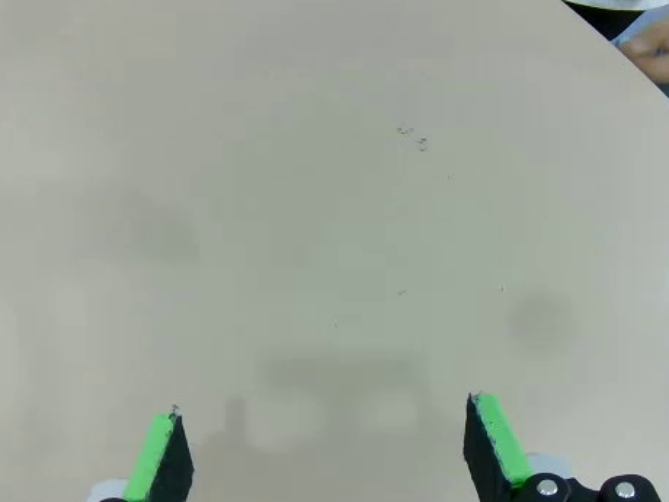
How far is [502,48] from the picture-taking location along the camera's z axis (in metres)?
0.318

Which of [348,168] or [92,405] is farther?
[348,168]

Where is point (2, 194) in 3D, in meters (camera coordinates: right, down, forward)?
(-0.181, -0.031, 0.245)

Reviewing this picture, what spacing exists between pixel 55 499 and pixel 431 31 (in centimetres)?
34.8

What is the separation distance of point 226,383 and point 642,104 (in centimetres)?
34.4

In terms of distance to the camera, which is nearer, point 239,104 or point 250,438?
point 250,438

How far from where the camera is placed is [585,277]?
0.296 metres

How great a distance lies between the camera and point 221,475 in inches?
9.43

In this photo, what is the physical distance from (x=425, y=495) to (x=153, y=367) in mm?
156

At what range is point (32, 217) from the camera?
246mm

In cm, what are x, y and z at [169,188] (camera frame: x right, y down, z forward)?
(-8.6, -3.3, 26.3)

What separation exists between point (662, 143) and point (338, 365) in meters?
0.288

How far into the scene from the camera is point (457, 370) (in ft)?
0.889

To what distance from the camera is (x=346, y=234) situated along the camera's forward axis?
10.82 inches

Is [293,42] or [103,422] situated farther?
[293,42]

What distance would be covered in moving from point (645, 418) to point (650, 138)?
198mm

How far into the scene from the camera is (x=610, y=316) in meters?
0.295

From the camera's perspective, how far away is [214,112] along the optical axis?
27.5 cm

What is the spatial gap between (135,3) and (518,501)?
0.316 m

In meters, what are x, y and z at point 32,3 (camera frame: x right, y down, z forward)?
(-0.192, -0.157, 0.268)

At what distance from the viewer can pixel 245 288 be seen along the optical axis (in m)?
0.260
